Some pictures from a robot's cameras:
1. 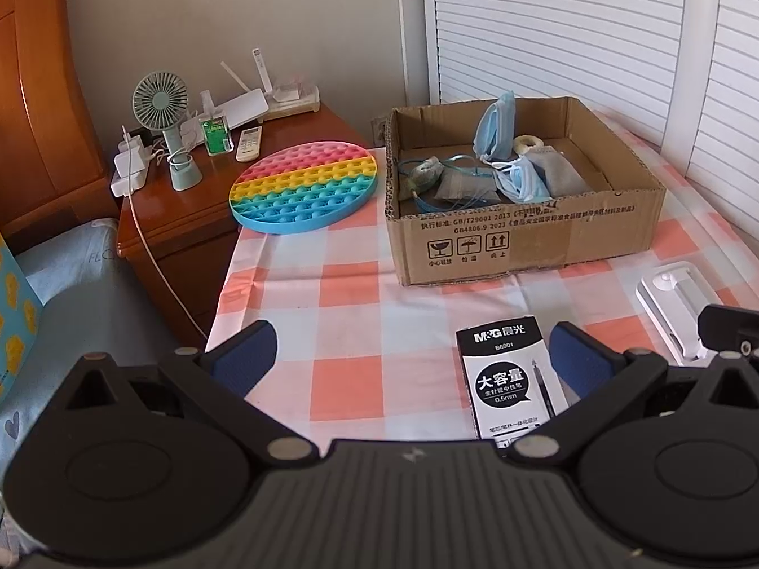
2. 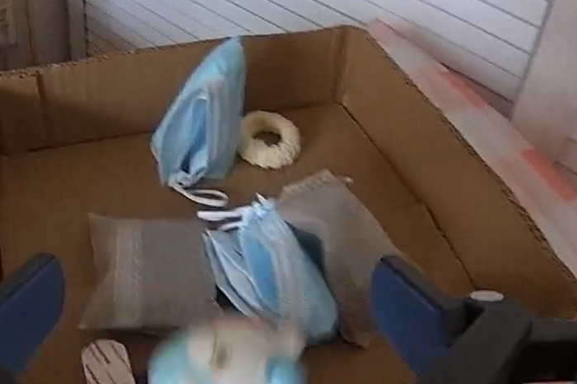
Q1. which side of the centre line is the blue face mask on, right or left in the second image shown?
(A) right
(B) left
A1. B

